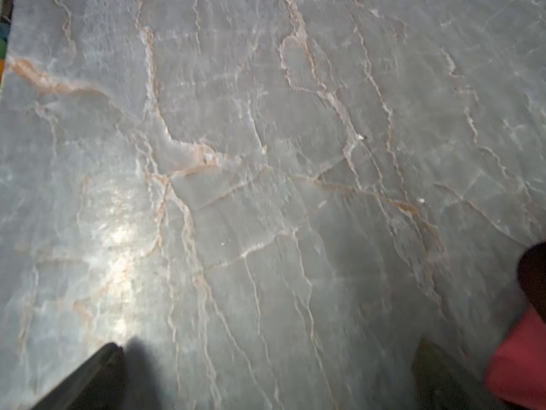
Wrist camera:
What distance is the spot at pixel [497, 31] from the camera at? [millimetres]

155 mm

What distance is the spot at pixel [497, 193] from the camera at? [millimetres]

129 mm

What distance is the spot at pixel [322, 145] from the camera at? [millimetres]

129 mm

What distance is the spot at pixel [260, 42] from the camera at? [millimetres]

142 mm

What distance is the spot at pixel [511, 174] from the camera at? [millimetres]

132 mm

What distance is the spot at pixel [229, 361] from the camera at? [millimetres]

104 mm

